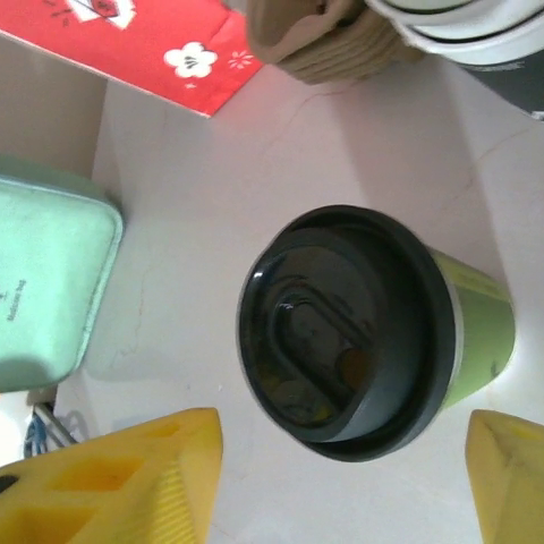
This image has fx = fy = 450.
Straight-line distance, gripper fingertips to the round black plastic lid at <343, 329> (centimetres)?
4.9 cm
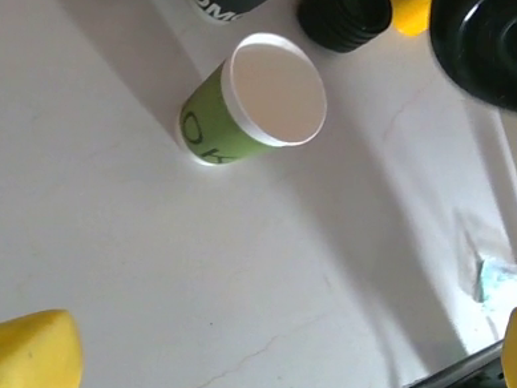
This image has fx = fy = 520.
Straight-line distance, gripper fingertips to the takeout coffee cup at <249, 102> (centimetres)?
27.5 cm
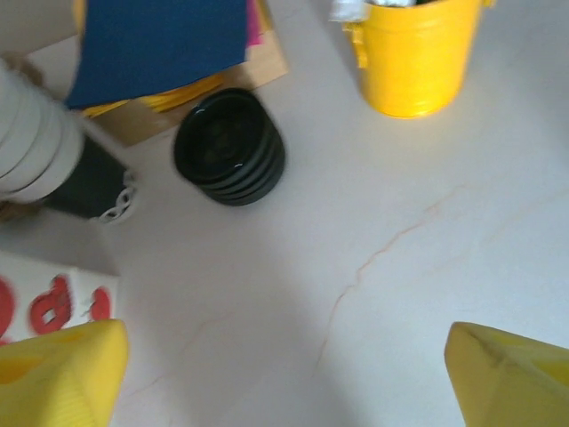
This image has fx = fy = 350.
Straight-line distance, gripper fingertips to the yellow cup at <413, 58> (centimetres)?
22.6 cm
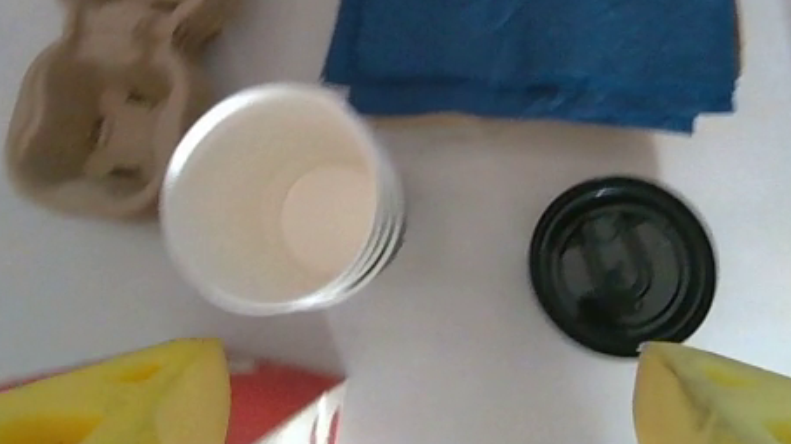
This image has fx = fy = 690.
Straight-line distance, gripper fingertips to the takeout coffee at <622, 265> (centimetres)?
27.8 cm
